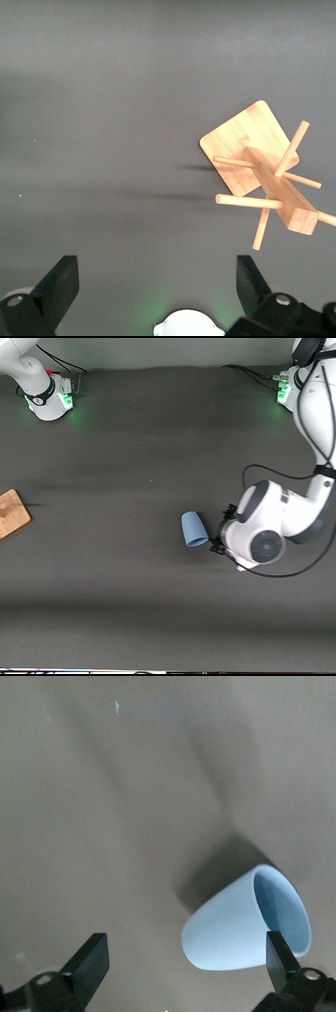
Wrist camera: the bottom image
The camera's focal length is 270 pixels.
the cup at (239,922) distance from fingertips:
57 millimeters
